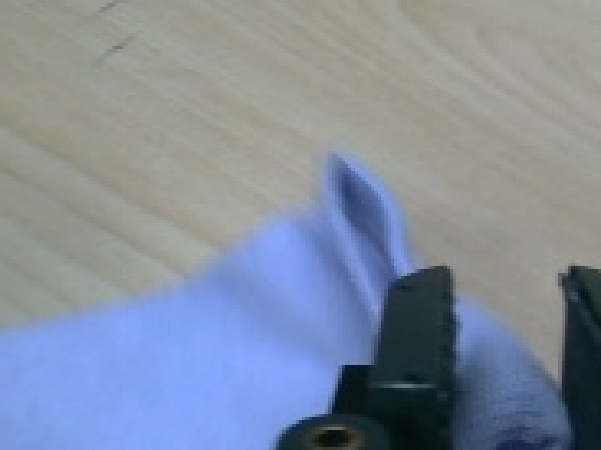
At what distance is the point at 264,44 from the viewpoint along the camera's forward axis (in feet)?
0.746

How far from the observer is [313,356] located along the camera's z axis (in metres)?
0.145

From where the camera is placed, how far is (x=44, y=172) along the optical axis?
21.0 cm

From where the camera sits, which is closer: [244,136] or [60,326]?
[60,326]

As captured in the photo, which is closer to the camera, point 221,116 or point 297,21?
point 221,116

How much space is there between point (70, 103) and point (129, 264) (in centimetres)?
6.8

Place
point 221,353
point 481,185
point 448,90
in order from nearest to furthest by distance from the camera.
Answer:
point 221,353
point 481,185
point 448,90

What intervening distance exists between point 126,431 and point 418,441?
0.275 ft

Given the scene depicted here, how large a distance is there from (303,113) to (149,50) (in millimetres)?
60

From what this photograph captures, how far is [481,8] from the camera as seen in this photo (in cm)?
21.8

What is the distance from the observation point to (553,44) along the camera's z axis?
20.1cm

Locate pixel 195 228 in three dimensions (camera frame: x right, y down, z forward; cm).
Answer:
(-2.5, 0.1, 18.5)

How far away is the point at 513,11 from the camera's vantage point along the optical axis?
8.41 inches

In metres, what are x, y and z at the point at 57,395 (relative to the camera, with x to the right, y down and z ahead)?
(-0.047, 0.034, 0.151)

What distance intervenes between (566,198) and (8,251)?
5.44 inches

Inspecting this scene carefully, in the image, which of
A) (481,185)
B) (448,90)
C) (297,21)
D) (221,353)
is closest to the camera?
(221,353)

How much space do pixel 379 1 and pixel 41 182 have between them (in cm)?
11.2

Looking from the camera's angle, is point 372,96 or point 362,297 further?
point 372,96

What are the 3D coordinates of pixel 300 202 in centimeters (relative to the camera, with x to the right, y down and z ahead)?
(0.1, -0.6, 18.3)

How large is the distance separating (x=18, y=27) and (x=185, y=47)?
6.1 cm

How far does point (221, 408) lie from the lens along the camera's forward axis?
138 millimetres

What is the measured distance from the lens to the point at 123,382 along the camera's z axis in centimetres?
15.1

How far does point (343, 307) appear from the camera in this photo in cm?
15.6
